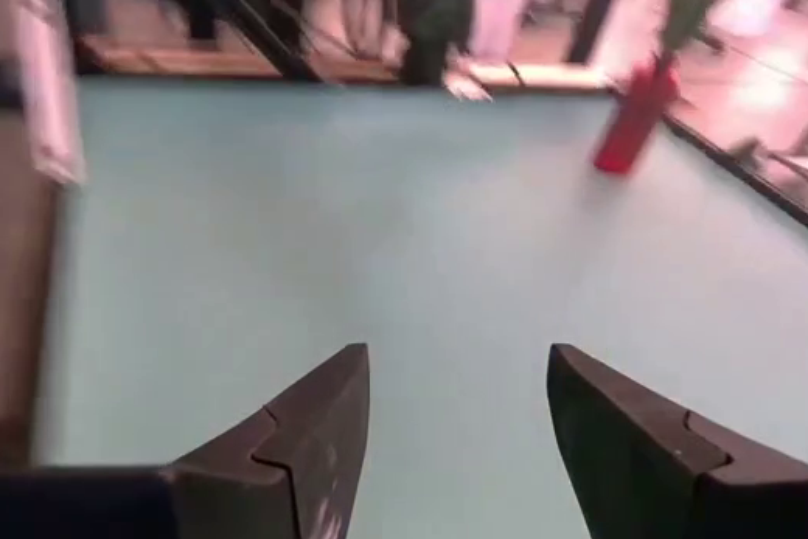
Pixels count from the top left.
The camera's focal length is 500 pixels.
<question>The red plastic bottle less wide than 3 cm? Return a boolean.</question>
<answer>false</answer>
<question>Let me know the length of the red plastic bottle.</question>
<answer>About 11.2 cm, I think.</answer>
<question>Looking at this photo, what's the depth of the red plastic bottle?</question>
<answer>Roughly 51.1 cm.</answer>
